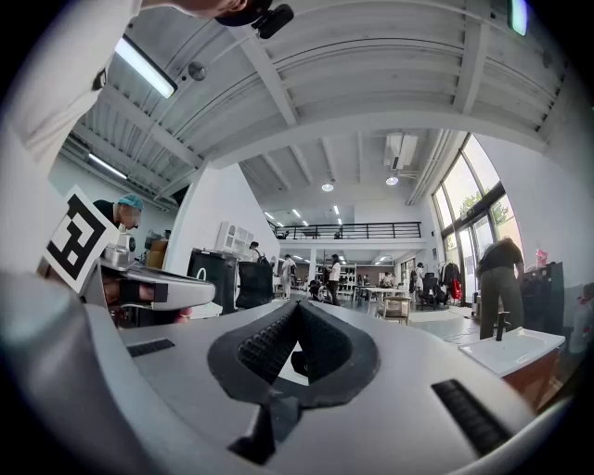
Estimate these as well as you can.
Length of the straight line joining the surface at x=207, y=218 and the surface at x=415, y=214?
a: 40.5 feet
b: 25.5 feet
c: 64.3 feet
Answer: b: 25.5 feet
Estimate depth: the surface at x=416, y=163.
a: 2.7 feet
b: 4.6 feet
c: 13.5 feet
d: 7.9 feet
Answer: c: 13.5 feet
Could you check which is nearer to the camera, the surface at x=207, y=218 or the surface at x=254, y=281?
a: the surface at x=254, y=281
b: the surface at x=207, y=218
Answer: a: the surface at x=254, y=281
